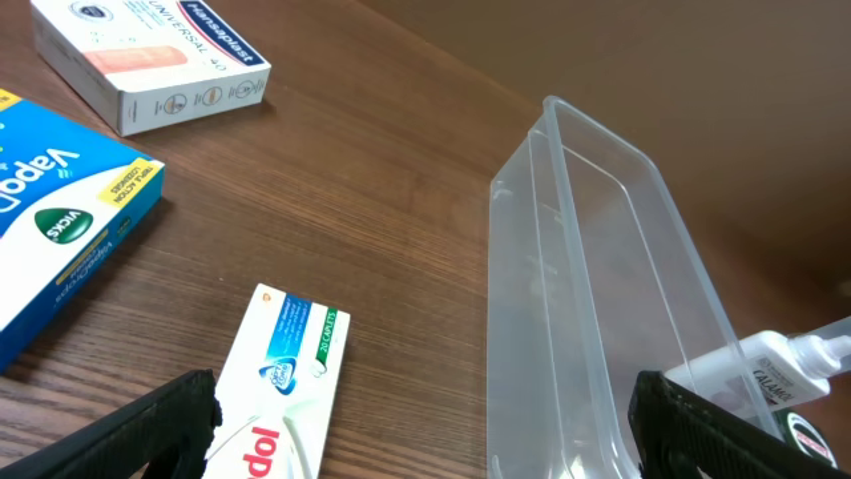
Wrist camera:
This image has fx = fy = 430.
What's the camera's distance to the container at (607, 312)? No need to be exact.
=> 36 cm
how much distance between gripper fingers and the white toothpaste box at (275, 386)
No need to be exact.
=> 12 cm
Do we move right or left to line up with the white bottle?
=> Right
How far to go forward till I'm level with the white bottle? No need to be exact.
=> 16 cm
In which direction and by how much should the end effector translate sideways to align with the container at (607, 312)? No need to be exact.
=> 15 cm to the right
